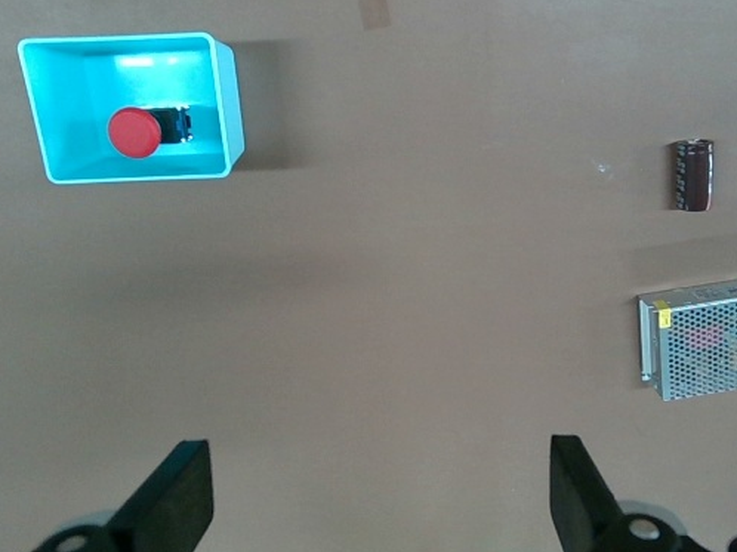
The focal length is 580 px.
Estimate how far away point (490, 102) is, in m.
0.50
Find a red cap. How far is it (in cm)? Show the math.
Position in the image: (135, 130)
Edges: (116, 113), (153, 150)
Apparent size = √((153 - 116)² + (150 - 113)²) = 52 px
Actual size ≈ 3.7 cm
Distance from the camera = focal length × actual size / apparent size = 580 × 3.7 / 52 = 41.3 cm
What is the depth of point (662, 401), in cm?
59.7
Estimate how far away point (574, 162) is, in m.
0.52
